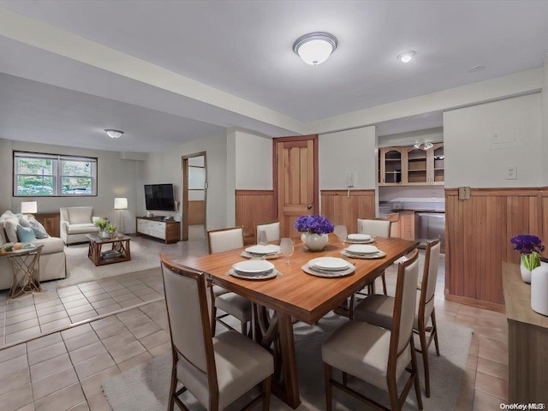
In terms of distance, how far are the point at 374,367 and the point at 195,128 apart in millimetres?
4686

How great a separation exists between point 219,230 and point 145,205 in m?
6.14

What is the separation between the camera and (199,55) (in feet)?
7.09

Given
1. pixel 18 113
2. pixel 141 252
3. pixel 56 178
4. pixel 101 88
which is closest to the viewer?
pixel 101 88

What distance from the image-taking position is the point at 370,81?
267cm

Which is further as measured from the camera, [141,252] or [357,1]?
[141,252]

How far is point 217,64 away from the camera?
231 cm

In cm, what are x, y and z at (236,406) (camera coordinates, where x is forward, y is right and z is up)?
(146, -21, -114)

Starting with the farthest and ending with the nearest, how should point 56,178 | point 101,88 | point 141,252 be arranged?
point 56,178, point 141,252, point 101,88

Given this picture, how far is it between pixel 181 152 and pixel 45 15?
4842 mm

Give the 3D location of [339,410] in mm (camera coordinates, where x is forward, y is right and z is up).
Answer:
(1421, 363, -1137)

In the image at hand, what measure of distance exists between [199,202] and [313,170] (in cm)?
520

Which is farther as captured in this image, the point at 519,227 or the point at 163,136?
the point at 163,136

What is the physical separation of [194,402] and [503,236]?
317cm

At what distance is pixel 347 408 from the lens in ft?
4.72

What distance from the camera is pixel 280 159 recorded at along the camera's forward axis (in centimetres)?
440

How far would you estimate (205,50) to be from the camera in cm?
208

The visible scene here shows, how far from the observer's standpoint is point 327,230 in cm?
191

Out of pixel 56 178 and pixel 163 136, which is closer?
pixel 163 136

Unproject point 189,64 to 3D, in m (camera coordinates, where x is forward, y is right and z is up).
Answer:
(2.31, -0.76, 1.27)

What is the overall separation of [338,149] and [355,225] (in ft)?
3.94

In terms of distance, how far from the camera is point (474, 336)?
219cm

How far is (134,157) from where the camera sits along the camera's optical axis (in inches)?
298
